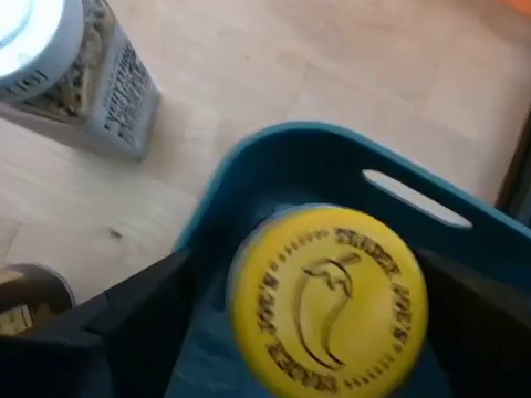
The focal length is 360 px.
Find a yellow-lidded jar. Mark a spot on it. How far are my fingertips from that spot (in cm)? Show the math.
Where the fingertips would meet: at (305, 262), depth ≈ 10.9 cm
Yellow-lidded jar: at (326, 299), depth ≈ 8.4 cm
Ahead = object depth − fingertip depth = 8.4 − 10.9 = -2.5 cm
Right of the fingertips ≈ 0.3 cm
Down from the fingertips ≈ 0.5 cm
Distance = √(ahead² + right² + down²) = √((-2.5)² + 0.3² + 0.5²) = 2.6 cm
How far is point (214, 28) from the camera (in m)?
0.200
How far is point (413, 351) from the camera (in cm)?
8.5
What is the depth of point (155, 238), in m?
0.190
